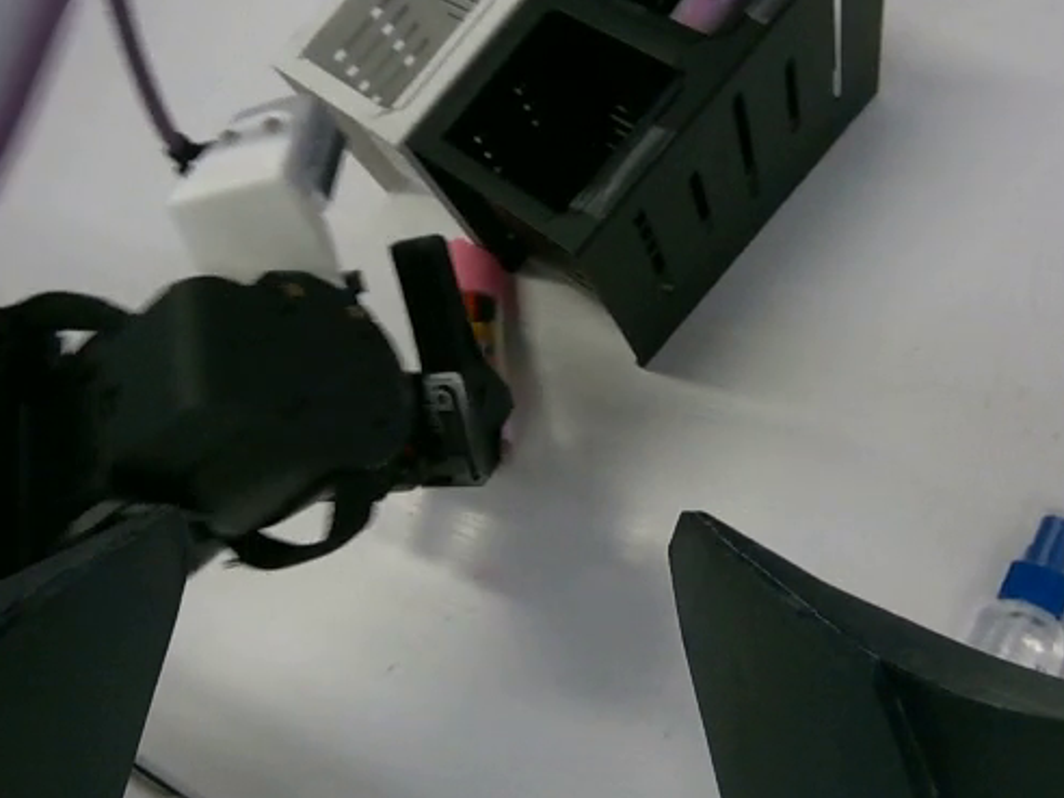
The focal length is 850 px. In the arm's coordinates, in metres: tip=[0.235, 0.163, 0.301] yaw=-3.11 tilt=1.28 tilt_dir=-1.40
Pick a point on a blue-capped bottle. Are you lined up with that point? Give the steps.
Blue-capped bottle: pixel (1017, 630)
Where the gripper would land if it went straight down: (706, 667)
Error right in the picture: about 0.122 m
Error up in the picture: about 0.007 m
Picture right, in the arm's axes = (cos(yaw), sin(yaw)) = (cos(-3.11), sin(-3.11)) = (-1.000, -0.032)
Picture up, in the arm's axes = (-sin(yaw), cos(yaw)) = (0.032, -1.000)
Move = error right * picture right + error up * picture up = 0.122 * (-1.000, -0.032) + 0.007 * (0.032, -1.000) = (-0.122, -0.011) m
New position = tip + move = (0.235, 0.163) + (-0.122, -0.011) = (0.113, 0.152) m
Distance to move = sqrt((-0.122)^2 + (-0.011)^2) = 0.122 m
Lined up (within 0.02 m)? 0.122 >= 0.02, so no
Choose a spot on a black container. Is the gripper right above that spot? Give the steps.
Black container: pixel (623, 145)
Where the gripper would land if it went straight down: (706, 667)
Error right in the picture: about 0.011 m (as if seen from straight overhead; perspective puts the point's pixel left of the landing spot)
Error up in the picture: about 0.185 m
Picture right, in the arm's axes = (cos(yaw), sin(yaw)) = (cos(-3.11), sin(-3.11)) = (-1.000, -0.032)
Picture up, in the arm's axes = (-sin(yaw), cos(yaw)) = (0.032, -1.000)
Move = error right * picture right + error up * picture up = 0.011 * (-1.000, -0.032) + 0.185 * (0.032, -1.000) = (-0.005, -0.185) m
New position = tip + move = (0.235, 0.163) + (-0.005, -0.185) = (0.230, -0.022) m
Distance to move = sqrt((-0.005)^2 + (-0.185)^2) = 0.185 m
Lined up (within 0.02 m)? 0.185 >= 0.02, so no
